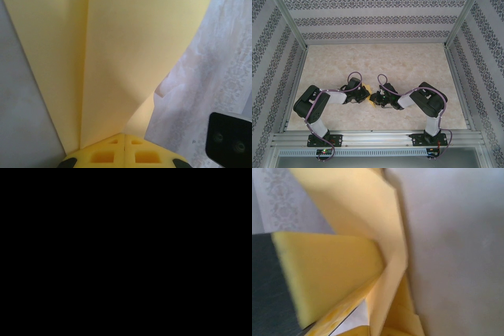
Are my finger tips less than 10 cm off from the sheet @ 356,196? (yes/no) Yes.
